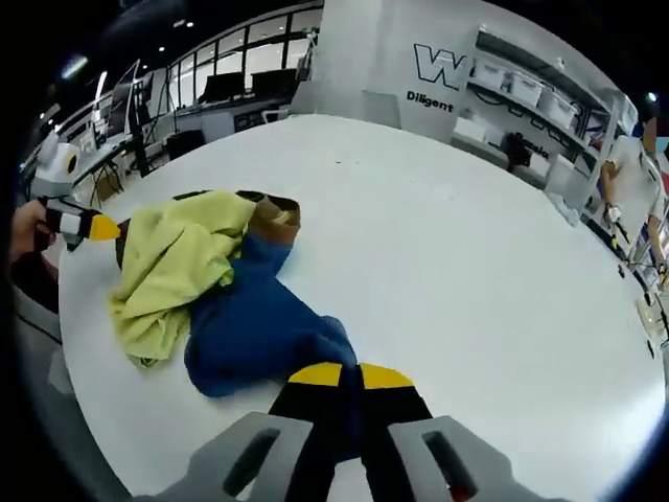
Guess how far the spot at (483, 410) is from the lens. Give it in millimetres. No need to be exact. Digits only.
125
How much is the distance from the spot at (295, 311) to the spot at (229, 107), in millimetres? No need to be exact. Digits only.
2272
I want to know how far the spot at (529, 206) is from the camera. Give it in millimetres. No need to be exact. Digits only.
456
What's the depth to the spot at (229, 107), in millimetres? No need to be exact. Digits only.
1499
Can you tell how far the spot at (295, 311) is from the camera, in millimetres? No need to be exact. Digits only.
134
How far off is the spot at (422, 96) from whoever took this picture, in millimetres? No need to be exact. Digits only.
1821
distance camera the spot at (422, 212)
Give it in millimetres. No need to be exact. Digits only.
319
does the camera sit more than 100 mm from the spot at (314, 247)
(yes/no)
yes
